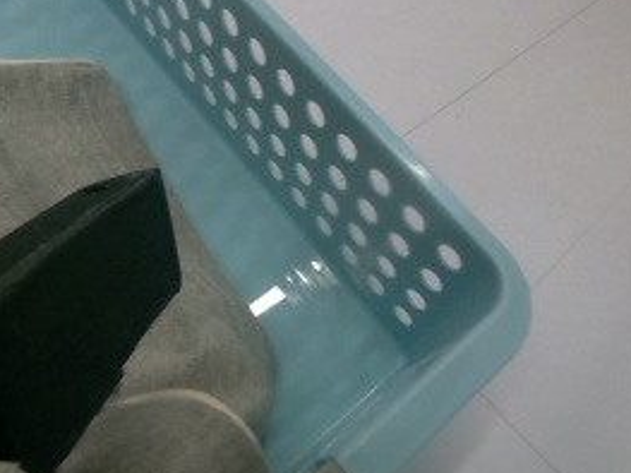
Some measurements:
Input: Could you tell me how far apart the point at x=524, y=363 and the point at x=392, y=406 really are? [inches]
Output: 4.5 inches
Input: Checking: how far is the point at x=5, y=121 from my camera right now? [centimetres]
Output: 20.6 centimetres
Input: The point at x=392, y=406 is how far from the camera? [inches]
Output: 4.3 inches
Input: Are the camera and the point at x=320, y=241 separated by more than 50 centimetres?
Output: Nope
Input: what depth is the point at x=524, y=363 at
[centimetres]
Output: 19.9 centimetres
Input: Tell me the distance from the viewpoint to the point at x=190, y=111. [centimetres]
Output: 24.0 centimetres
